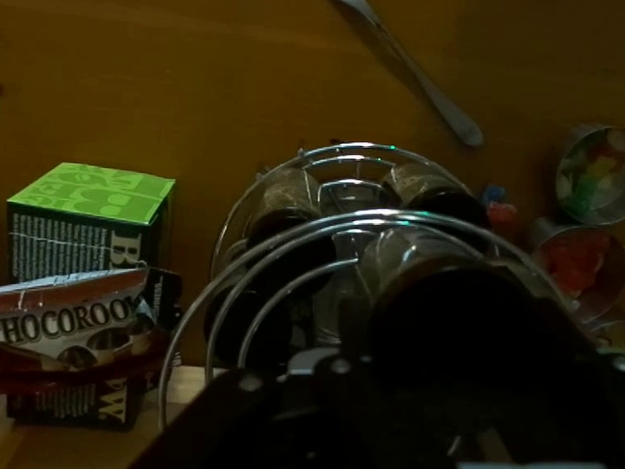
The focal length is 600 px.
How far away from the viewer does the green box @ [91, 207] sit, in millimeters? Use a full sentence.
The distance from the camera to the green box @ [91, 207] is 325 millimeters.
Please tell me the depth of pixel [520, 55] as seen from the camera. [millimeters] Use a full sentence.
The camera is separated from pixel [520, 55] by 364 millimeters.
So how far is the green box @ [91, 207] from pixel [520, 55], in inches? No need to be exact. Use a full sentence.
The 3D distance between the green box @ [91, 207] and pixel [520, 55] comes to 10 inches.
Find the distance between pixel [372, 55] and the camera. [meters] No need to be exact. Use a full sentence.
Pixel [372, 55] sits 0.36 meters from the camera.
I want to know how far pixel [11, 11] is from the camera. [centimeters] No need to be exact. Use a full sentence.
Relative to the camera, pixel [11, 11] sits at a depth of 35 centimeters.
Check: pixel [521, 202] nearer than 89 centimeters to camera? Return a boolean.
True
